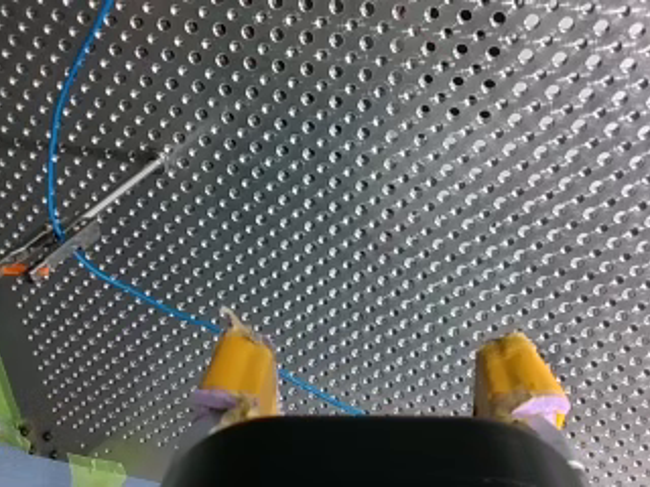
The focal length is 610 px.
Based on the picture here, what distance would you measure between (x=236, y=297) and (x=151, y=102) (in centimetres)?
17.3

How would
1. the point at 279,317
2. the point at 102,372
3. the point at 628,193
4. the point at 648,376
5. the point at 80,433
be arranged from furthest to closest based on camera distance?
the point at 80,433, the point at 102,372, the point at 279,317, the point at 648,376, the point at 628,193

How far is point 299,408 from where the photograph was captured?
1.915 ft

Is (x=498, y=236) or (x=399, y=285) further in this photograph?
(x=399, y=285)

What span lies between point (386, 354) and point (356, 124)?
0.20 metres

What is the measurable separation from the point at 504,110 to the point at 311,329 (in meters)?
0.25

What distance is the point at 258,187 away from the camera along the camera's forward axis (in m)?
0.47

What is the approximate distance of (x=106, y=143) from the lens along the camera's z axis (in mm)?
488

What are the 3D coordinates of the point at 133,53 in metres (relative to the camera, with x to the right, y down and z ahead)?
(-0.133, -0.132, 0.444)

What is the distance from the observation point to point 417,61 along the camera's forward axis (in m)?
0.39

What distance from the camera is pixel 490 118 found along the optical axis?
0.40m

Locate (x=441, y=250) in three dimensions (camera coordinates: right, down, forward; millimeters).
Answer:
(88, 5, 456)

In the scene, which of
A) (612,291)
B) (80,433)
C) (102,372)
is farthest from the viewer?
(80,433)

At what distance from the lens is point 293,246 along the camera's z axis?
490 millimetres

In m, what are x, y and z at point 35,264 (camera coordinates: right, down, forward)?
(-0.157, 0.012, 0.346)

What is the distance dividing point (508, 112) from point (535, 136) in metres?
0.02

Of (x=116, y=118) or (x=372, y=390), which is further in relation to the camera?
(x=372, y=390)

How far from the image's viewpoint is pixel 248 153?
0.46 m

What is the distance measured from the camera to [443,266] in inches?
18.19

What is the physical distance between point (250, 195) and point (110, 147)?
0.12 m

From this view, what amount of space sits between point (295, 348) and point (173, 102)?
0.753ft

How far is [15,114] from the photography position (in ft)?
1.64

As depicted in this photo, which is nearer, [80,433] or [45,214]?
[45,214]
